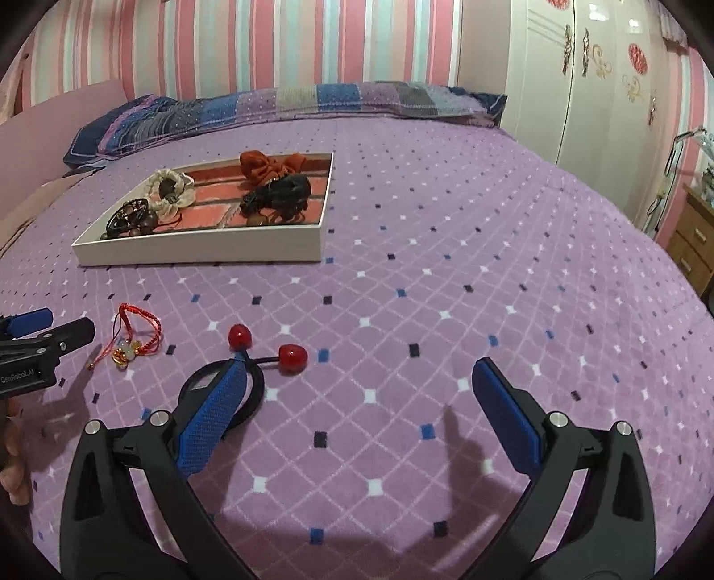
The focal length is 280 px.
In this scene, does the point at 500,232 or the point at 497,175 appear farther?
the point at 497,175

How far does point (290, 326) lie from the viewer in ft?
0.583

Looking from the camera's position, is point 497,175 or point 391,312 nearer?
point 391,312

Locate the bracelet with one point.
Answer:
(134, 334)

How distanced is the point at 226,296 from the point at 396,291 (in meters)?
0.130

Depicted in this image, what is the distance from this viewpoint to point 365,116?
0.923 metres

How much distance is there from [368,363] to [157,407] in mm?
132

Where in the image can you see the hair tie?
(255,392)

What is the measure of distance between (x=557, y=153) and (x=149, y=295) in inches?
64.07

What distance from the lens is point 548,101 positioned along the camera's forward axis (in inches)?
33.49

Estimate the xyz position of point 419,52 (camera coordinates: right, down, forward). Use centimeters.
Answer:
(38.1, -139.1, 118.6)

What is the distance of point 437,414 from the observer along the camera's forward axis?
0.127 m

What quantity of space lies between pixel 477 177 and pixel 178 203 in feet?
1.534

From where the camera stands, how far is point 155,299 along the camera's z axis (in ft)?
0.620

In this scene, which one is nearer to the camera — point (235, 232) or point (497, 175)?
point (235, 232)

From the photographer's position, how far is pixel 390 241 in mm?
259

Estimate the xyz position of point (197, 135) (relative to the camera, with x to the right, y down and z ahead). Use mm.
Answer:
(-637, -596, 858)

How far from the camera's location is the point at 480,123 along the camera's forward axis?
963 millimetres

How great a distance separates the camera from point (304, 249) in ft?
0.743
